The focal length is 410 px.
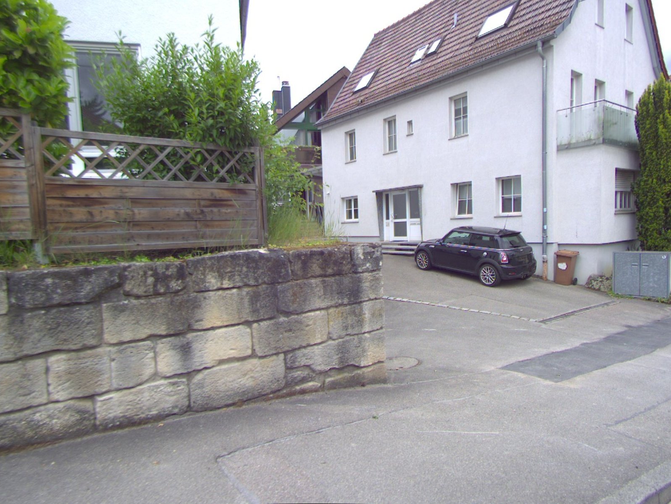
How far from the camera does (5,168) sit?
2.80 meters

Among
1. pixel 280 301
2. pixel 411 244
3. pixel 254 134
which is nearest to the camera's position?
pixel 280 301

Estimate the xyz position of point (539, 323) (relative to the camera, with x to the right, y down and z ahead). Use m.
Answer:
(3.77, 1.27, 7.83)

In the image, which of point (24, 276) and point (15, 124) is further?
point (15, 124)

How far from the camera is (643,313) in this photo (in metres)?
8.90

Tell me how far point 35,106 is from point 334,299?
2.82 meters

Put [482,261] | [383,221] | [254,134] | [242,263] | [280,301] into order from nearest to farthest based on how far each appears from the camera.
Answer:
1. [242,263]
2. [280,301]
3. [254,134]
4. [482,261]
5. [383,221]

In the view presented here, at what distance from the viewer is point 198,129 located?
143 inches

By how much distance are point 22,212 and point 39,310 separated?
0.81 m

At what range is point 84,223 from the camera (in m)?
3.12

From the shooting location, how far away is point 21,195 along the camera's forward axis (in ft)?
9.34

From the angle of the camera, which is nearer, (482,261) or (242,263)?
(242,263)

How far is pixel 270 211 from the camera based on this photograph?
4.79m

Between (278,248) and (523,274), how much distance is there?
1059cm

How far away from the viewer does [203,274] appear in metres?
3.12

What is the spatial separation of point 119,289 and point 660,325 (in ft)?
30.2

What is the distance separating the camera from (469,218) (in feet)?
46.5

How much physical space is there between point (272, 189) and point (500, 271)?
7856 mm

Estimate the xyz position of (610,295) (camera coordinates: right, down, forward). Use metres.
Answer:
(6.83, 1.03, 10.56)

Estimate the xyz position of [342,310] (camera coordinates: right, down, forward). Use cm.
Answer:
(7, 53, 392)

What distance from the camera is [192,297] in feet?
10.1

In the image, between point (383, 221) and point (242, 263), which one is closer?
point (242, 263)

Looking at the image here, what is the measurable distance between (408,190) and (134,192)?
1437 centimetres
